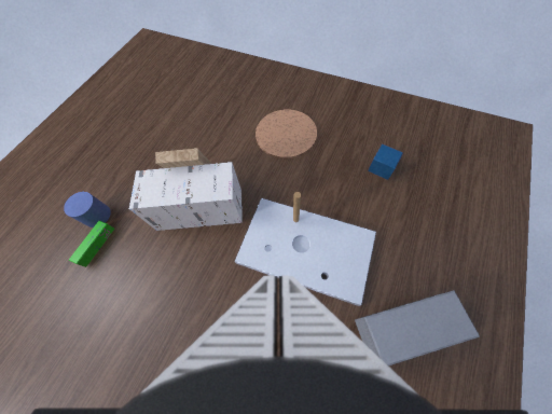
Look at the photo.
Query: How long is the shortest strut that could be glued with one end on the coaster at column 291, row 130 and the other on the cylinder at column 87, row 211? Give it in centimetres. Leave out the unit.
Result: 21.0
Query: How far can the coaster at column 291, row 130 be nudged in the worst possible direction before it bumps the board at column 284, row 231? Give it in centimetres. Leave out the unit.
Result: 6.9
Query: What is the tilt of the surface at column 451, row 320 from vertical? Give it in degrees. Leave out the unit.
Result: 90
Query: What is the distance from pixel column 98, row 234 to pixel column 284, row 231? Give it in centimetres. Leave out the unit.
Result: 21.4
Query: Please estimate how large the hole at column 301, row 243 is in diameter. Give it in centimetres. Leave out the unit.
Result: 2.1
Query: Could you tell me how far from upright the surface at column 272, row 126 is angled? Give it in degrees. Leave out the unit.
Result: 90
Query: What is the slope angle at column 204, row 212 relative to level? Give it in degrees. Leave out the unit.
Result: 90
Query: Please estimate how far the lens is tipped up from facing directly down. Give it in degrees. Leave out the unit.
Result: 26
